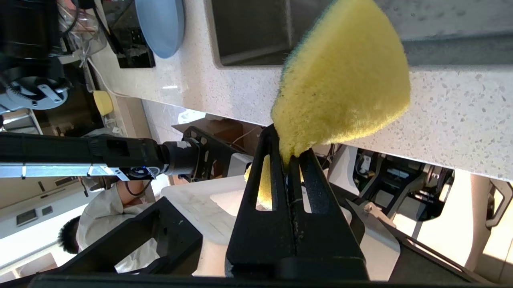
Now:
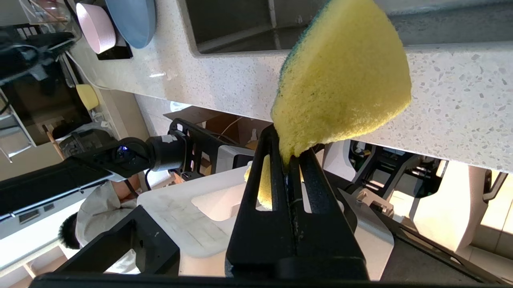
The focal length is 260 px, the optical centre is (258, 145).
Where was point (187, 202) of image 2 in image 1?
[207, 198]
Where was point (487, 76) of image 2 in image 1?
[488, 93]
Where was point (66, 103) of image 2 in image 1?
[81, 108]
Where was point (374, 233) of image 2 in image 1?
[381, 240]
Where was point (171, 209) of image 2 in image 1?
[193, 202]
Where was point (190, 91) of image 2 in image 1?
[210, 100]
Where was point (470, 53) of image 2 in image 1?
[474, 72]
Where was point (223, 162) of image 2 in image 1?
[235, 169]
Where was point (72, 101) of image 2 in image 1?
[88, 106]
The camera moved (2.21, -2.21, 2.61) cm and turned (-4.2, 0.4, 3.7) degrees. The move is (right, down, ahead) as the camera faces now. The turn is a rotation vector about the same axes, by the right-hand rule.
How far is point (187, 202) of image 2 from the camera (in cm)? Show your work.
Match in image 1: (207, 198)
Lens distortion: small
Corrected for the turn = (207, 198) rotated by (4.2, -0.4, -3.7) degrees = (209, 182)
Disparity in x = 209 - 187 = 22 px
Pixels from centre = 209 - 258 = -49 px
Depth = (focal length · move right - pixels from centre · move ahead) / disparity = (260 · 2.21 - (-49) · 2.61) / 22 = (574.6 - (-127.89)) / 22 = 702.49 / 22 = 31.9 cm
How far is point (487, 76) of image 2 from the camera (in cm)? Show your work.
Match in image 1: (488, 93)
Lens distortion: small
Corrected for the turn = (488, 93) rotated by (4.2, -0.4, -3.7) degrees = (485, 58)
Disparity in y = 58 - 76 = -18 px
Pixels from centre = 58 - 145 = -87 px
Depth = (focal length · move down - pixels from centre · move ahead) / disparity = (260 · (-2.21) - (-87) · 2.61) / (-18) = (-574.6 - (-227.07)) / (-18) = -347.53 / (-18) = 19.3 cm
